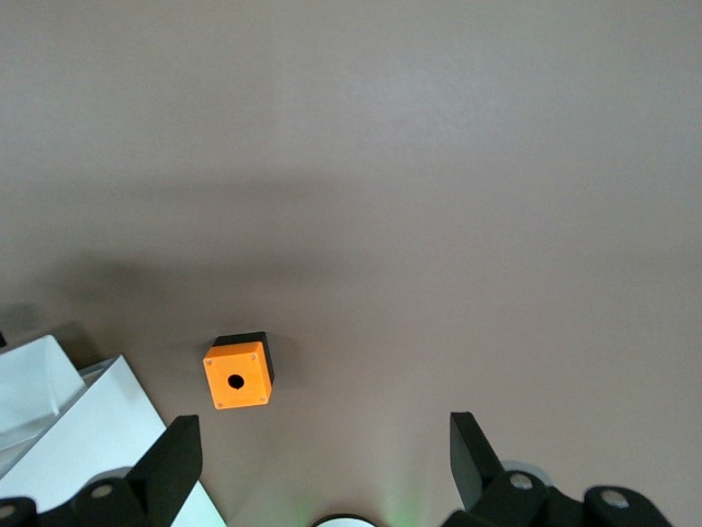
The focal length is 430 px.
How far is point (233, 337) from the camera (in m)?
0.606
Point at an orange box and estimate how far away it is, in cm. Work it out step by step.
Pixel: (237, 362)
Edges: (234, 334), (242, 406)
Size in the image = sqrt((242 - 234)^2 + (406 - 334)^2) = 72 px
True size: about 9.9 cm
Distance from the camera = focal length * true size / size in the image = 430 * 9.9 / 72 = 59.1 cm
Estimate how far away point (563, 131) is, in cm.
53.3
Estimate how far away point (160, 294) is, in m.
0.588
